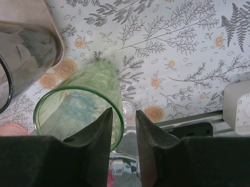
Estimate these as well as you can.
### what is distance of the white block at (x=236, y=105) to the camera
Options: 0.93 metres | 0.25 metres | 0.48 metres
0.25 metres

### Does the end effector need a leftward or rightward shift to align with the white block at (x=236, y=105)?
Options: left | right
right

